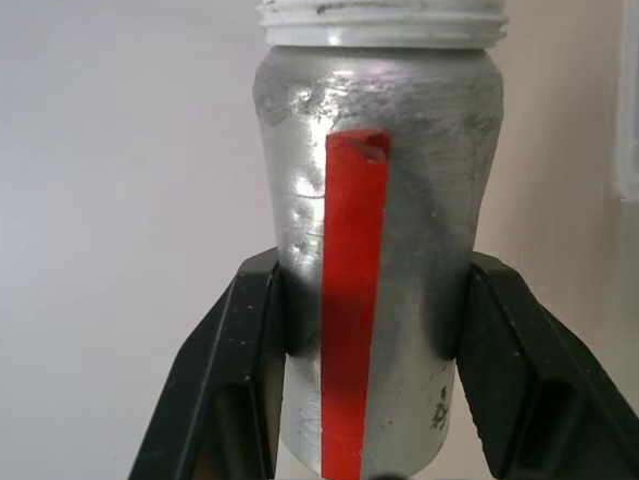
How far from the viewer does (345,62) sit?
6.1 cm

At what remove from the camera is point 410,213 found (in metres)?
0.066

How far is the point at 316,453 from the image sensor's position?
95mm

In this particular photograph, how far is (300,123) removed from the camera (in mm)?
65

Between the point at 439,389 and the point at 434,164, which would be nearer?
the point at 434,164

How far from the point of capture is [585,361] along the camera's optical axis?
0.063 metres

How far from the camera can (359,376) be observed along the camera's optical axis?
8.0 centimetres

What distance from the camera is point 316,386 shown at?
0.281 feet

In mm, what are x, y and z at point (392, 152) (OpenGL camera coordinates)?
(11, 13, -62)

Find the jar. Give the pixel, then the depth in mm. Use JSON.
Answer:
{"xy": [377, 245], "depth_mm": 67}

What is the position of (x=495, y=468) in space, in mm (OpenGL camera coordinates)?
(30, -39, -72)

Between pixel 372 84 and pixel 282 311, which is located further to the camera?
pixel 282 311

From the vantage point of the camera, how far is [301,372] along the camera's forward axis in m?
0.088

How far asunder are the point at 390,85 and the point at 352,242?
24 mm

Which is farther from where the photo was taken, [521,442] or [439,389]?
[439,389]

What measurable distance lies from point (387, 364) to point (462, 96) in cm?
4.8

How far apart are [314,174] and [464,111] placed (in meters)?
0.024

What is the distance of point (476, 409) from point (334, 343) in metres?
0.030
